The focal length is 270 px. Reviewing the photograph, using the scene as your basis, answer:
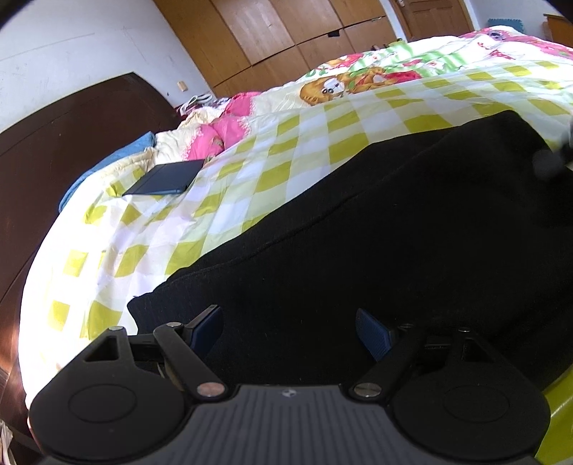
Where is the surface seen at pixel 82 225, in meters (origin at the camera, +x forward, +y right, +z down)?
(0.440, -0.429, -0.043)

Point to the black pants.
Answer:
(412, 222)

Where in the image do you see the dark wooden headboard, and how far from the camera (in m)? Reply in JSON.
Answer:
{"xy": [72, 143], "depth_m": 0.677}

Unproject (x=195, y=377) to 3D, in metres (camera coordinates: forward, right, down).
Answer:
(0.064, -0.025, 0.036)

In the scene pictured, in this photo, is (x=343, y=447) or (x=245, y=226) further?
(x=245, y=226)

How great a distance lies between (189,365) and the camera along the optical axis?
0.229 ft

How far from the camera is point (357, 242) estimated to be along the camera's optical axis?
0.168m

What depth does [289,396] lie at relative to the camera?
5.7 cm

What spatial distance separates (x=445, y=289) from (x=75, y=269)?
1.812 feet

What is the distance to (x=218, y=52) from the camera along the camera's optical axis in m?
1.743

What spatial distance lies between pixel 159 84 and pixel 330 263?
72.43 inches

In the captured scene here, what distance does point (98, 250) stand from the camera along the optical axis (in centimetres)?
39.4

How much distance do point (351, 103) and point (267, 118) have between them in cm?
24.6

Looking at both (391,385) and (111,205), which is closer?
(391,385)

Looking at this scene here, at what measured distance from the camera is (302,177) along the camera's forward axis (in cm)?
31.8

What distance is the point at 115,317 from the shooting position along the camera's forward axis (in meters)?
0.270

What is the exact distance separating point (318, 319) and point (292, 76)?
7.327 ft

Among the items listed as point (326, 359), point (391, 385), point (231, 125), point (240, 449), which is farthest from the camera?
point (231, 125)

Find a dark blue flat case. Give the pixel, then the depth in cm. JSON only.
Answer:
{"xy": [167, 178], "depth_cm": 60.3}

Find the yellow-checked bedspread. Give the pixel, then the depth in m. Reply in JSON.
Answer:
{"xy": [222, 200], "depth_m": 0.376}

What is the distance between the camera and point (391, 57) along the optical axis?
74.3cm
